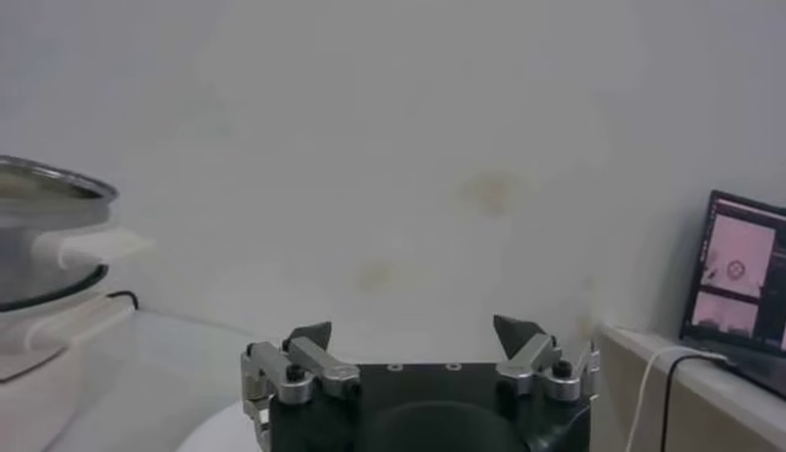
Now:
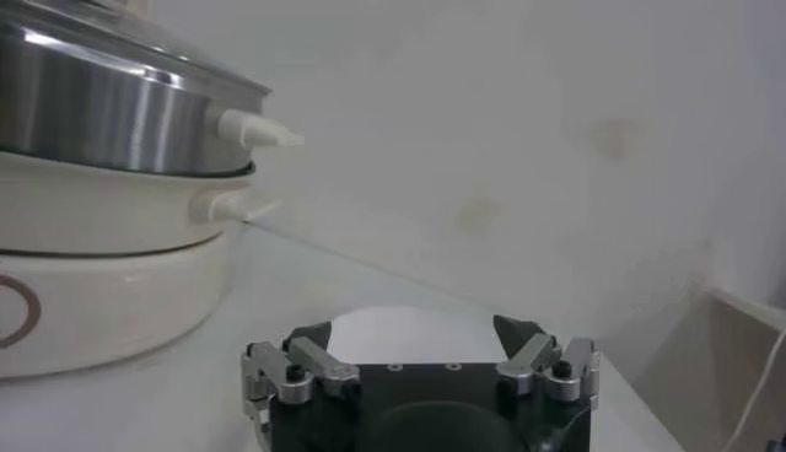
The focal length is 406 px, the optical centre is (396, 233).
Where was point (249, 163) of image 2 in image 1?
[97, 270]
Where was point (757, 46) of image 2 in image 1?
[597, 110]
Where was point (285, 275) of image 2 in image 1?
[168, 367]
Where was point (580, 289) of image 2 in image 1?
[480, 339]
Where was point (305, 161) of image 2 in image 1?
[195, 239]
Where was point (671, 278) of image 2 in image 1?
[560, 319]
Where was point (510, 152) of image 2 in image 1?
[398, 216]
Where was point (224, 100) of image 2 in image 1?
[43, 222]
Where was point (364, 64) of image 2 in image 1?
[248, 141]
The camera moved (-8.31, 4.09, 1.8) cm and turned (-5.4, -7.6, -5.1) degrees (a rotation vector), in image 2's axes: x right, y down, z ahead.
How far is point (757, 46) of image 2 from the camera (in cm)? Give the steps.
In image 1: (597, 110)
Lens distortion: small
Corrected for the turn = (597, 110) rotated by (5.4, 7.6, 5.1) degrees = (691, 78)
Parallax in x = 691 - 757 = -66 px
Pixels from centre = 691 - 396 = 295 px
Depth = (focal length * move right - pixels from centre * move ahead) / parallax = (406 * (-8.31) - 295 * 1.8) / (-66) = (-3373.86 - 531) / (-66) = -3904.86 / (-66) = 59.2 cm
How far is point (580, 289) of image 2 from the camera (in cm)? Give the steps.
In image 1: (480, 339)
Lens distortion: small
Corrected for the turn = (480, 339) rotated by (5.4, 7.6, 5.1) degrees = (527, 311)
Parallax in x = 527 - 580 = -53 px
Pixels from centre = 527 - 396 = 131 px
Depth = (focal length * move right - pixels from centre * move ahead) / parallax = (406 * (-8.31) - 131 * 1.8) / (-53) = (-3373.86 - 235.8) / (-53) = -3609.66 / (-53) = 68.1 cm
